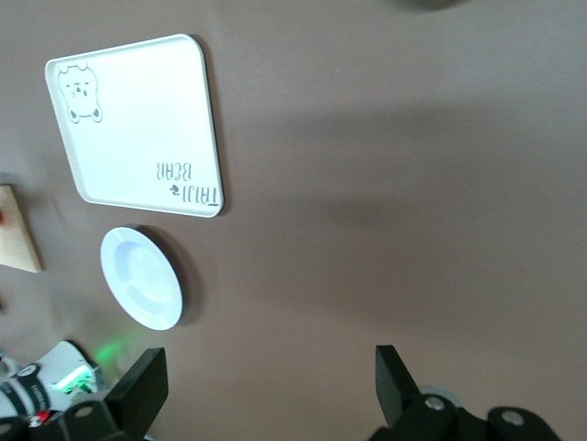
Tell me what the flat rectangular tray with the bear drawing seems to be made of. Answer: It seems to be made of smooth white plastic.
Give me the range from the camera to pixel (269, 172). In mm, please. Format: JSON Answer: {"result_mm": 498}
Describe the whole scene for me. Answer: A plain brownish-grey surface holds a white rectangular tray with a bear drawing and a small round white dish. Dark gripper fingers reach in from the bottom edge, and a white device with a glowing green light sits at the lower left. Part of a light tan object shows at the left edge, and much of the right side is empty.
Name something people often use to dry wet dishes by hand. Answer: A tea towel
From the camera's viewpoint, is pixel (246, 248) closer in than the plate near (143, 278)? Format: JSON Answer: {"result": true}
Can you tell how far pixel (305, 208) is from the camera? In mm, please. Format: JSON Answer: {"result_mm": 489}
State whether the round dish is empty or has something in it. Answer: The round dish is empty.
